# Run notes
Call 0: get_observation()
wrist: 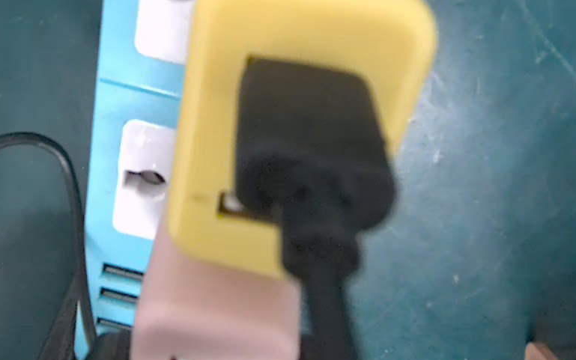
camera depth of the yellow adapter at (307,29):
65 mm
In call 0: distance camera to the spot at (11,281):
185 mm
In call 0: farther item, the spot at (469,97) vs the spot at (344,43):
the spot at (469,97)
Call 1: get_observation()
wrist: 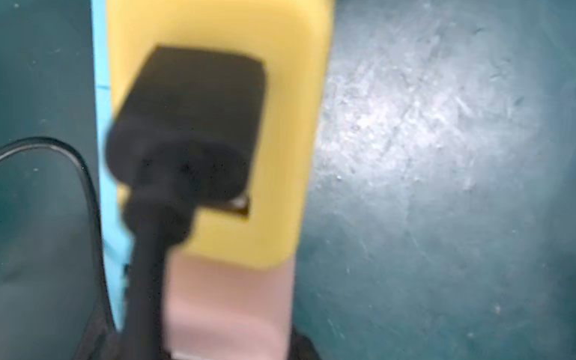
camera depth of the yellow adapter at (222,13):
58 mm
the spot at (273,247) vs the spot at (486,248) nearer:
the spot at (273,247)
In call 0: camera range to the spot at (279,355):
79 mm
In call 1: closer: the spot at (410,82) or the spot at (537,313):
the spot at (410,82)
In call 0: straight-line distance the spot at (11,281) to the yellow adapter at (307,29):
171 mm
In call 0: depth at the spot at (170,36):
102 mm
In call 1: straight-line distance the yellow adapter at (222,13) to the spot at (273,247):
32 mm
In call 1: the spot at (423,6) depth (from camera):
128 mm
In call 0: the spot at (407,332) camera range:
201 mm
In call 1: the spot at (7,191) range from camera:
172 mm
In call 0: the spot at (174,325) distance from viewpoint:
77 mm
